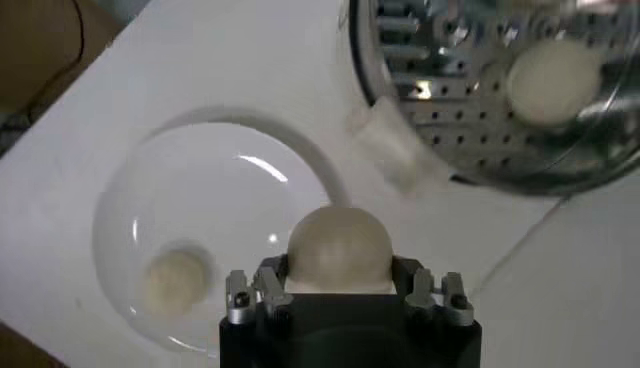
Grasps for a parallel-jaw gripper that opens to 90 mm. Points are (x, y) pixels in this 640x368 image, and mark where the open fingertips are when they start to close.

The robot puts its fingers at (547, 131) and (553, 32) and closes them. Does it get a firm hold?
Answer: Yes

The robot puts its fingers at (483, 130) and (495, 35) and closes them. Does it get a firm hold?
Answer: No

